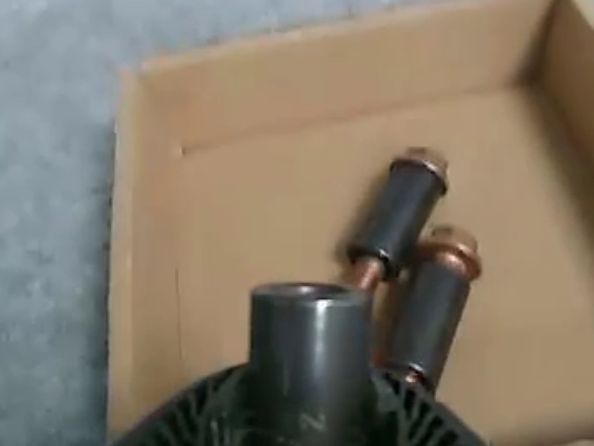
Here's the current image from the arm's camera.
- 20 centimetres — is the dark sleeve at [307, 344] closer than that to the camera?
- Yep
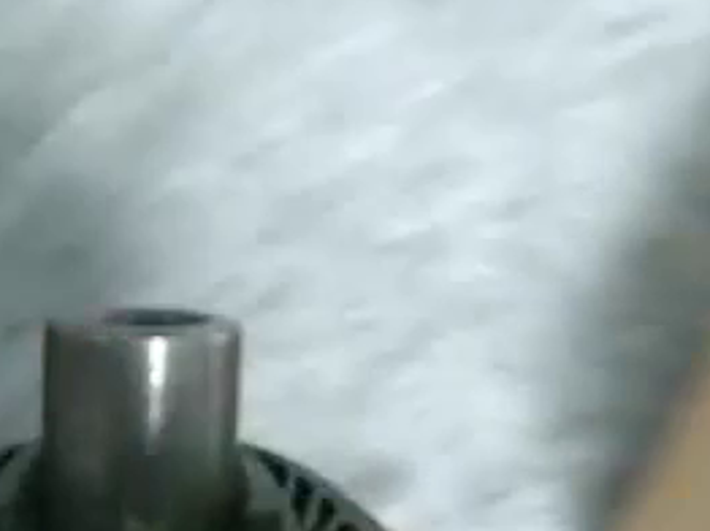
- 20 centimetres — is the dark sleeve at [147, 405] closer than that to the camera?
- Yep
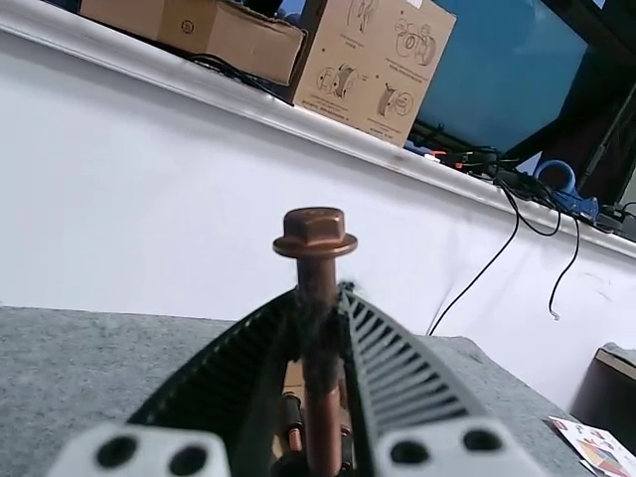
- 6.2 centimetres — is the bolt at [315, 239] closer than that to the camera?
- Nope
